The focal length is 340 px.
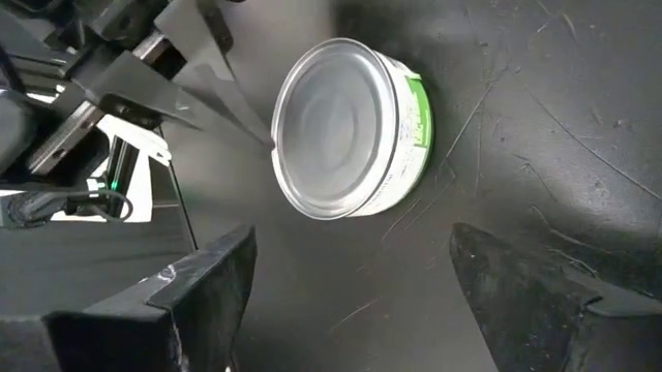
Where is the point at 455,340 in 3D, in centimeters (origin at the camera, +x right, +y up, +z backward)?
(5.7, -7.0, -15.0)

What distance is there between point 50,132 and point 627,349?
211 millimetres

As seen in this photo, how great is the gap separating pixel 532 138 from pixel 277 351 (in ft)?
0.722

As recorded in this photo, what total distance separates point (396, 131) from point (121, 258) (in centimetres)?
230.5

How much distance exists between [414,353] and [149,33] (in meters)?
0.203

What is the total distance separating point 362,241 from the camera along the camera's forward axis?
0.625 ft

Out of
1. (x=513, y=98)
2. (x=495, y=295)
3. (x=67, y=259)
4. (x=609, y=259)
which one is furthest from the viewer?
(x=67, y=259)

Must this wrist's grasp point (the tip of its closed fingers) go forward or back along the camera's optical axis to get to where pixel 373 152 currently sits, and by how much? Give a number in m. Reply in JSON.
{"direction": "forward", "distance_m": 0.028}

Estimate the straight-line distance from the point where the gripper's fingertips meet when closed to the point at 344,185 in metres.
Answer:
0.043

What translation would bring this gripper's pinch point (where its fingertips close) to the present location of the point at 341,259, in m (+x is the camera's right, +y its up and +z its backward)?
(-0.003, -0.027, -0.093)

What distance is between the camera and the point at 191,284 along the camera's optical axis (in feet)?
0.215

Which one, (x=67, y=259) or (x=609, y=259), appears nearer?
(x=609, y=259)

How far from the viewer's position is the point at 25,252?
69.80 inches

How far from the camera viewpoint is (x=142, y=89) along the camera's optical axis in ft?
0.500

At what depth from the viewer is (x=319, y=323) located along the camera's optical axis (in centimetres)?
21.6

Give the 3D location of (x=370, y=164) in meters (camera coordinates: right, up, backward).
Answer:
(0.017, 0.008, -0.139)

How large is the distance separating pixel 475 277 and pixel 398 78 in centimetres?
8.6

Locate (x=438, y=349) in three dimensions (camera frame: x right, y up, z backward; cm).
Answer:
(5.1, -7.7, -15.6)

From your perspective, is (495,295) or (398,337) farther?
(398,337)

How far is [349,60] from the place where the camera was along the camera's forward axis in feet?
0.473

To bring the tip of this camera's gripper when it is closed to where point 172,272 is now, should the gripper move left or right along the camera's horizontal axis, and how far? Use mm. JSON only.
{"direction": "left", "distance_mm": 44}

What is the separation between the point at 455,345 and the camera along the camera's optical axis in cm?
15.0

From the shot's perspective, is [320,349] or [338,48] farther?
[320,349]

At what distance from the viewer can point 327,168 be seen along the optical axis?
6.08 inches

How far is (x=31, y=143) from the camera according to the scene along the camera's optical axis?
0.485 ft

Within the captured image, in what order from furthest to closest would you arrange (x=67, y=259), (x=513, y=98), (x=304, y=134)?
(x=67, y=259), (x=304, y=134), (x=513, y=98)

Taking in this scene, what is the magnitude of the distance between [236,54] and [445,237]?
245 millimetres
